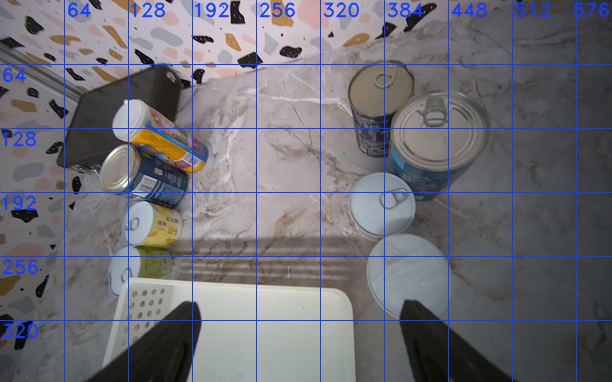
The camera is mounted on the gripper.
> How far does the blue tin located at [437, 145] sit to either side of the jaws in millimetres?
131 mm to the right
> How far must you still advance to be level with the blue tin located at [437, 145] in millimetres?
145 mm
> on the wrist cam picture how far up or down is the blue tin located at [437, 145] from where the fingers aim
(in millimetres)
30 mm up
